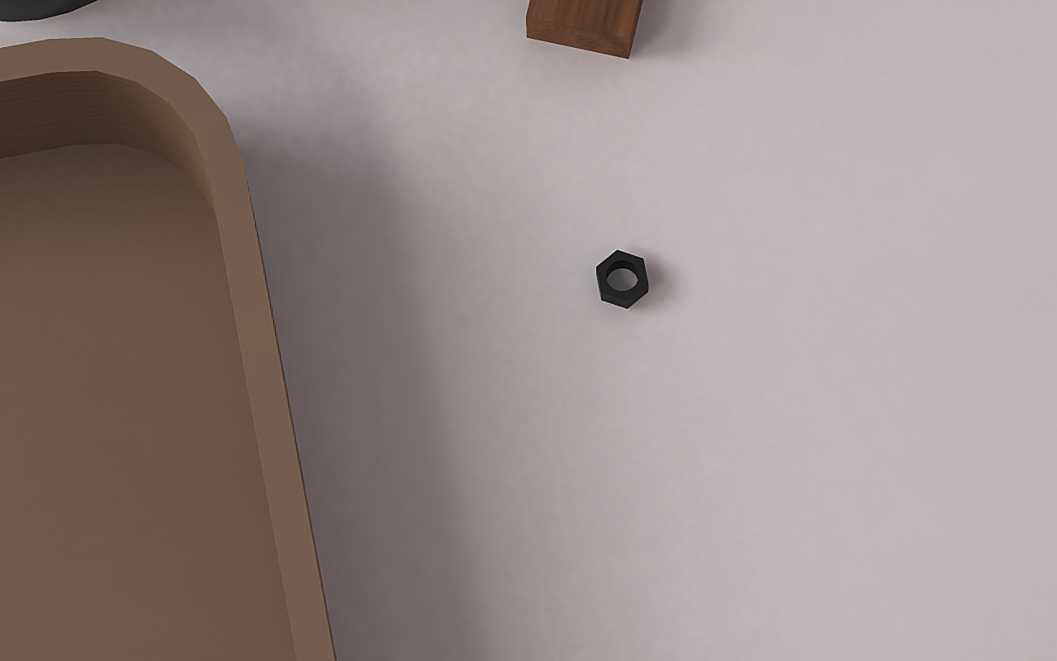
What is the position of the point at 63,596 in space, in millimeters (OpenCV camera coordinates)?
(-91, 52, 892)

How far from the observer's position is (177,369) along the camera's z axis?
2.973 feet

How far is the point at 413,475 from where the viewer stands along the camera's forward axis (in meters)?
0.902

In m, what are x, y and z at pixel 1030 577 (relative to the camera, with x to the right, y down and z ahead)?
(0.098, 0.049, 0.894)

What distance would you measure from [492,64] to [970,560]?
141 millimetres

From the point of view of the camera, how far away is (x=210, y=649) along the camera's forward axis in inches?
34.98

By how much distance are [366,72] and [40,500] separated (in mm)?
111

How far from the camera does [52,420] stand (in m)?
0.903

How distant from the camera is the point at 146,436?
0.902 m

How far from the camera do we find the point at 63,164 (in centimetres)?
92.0

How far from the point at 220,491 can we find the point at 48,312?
5.1 cm

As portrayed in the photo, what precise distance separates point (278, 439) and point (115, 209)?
0.267ft

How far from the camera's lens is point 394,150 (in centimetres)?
92.3

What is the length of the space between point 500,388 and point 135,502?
7.6 cm

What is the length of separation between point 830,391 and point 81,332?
0.492ft

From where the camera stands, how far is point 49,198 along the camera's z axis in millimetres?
918

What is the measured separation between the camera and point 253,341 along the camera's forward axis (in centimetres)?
86.5

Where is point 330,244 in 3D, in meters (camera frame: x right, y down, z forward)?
(-0.040, -0.017, 0.917)
